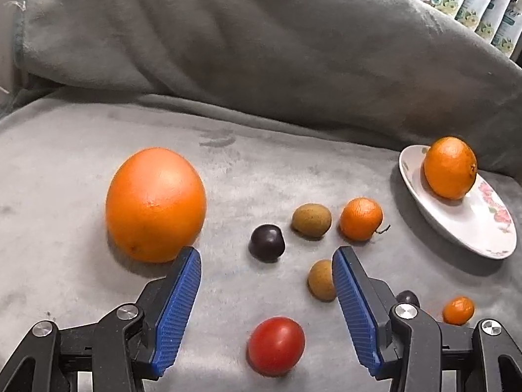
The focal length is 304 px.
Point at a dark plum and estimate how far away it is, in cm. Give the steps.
Position in the image: (267, 241)
Endpoints: (261, 261), (274, 225)
Span in pixels = √((274 − 261)² + (261 − 225)²) = 38 px
Real span ≈ 2.7 cm
Depth = focal length × real span ÷ span in pixels = 304 × 2.7 ÷ 38 = 21.6 cm
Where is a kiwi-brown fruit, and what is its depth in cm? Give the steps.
Position in the image: (310, 219)
Endpoints: (291, 217), (331, 225)
Span in pixels = √((331 − 291)² + (225 − 217)²) = 41 px
Real span ≈ 3.1 cm
Depth = focal length × real span ÷ span in pixels = 304 × 3.1 ÷ 41 = 23.0 cm
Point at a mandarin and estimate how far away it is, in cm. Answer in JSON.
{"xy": [360, 218], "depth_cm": 22.8}
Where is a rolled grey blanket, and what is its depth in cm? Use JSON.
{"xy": [252, 19], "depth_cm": 25.8}
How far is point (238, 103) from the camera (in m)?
0.331
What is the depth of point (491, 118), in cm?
37.1
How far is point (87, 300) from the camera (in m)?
0.146
